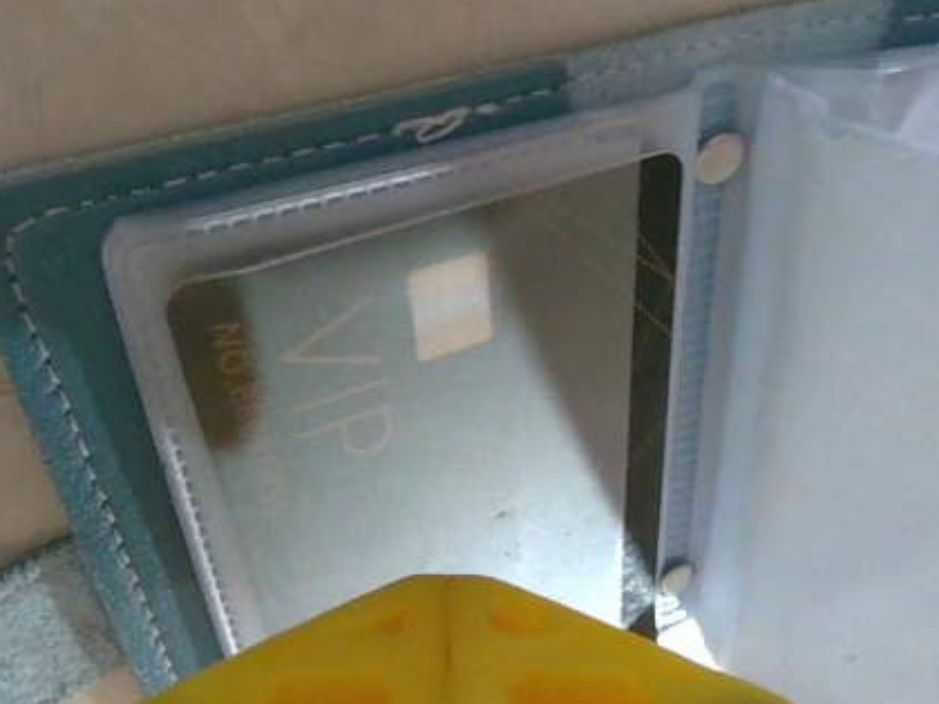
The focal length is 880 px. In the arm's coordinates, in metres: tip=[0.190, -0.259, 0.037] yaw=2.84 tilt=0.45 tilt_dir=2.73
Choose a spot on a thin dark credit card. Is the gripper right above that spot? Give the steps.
Thin dark credit card: pixel (432, 394)
Spot straight below the gripper: (401, 545)
Gap right in the image: about 0.004 m
Gap up in the image: about 0.020 m
Image right, in the arm's axes = (cos(yaw), sin(yaw)) = (cos(2.84), sin(2.84)) = (-0.955, 0.297)
Image up, in the arm's axes = (-sin(yaw), cos(yaw)) = (-0.297, -0.955)
Move = gap right * image right + gap up * image up = 0.004 * (-0.955, 0.297) + 0.020 * (-0.297, -0.955) = (-0.010, -0.018) m
New position = tip + move = (0.190, -0.259) + (-0.010, -0.018) = (0.180, -0.277) m
Length of the move = sqrt((-0.010)^2 + (-0.018)^2) = 0.021 m
Lined up (within 0.02 m)? 0.021 >= 0.02, so no
